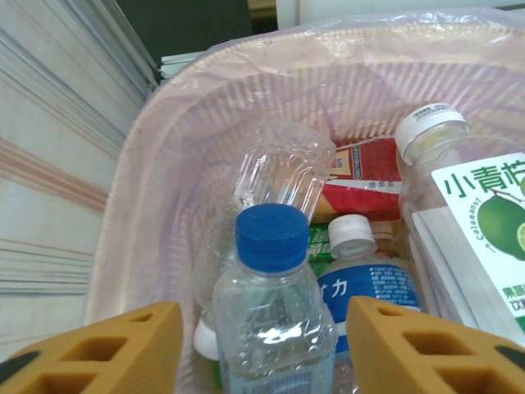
<question>If someone said the camera shows the white cap at (x=431, y=115) on the gripper's right, would you disagree or agree?</question>
<answer>agree</answer>
<question>If a right-to-left scan line sweeps across the photo, does it pass the gripper before or after the white cap at (x=431, y=115)?</question>
<answer>after</answer>
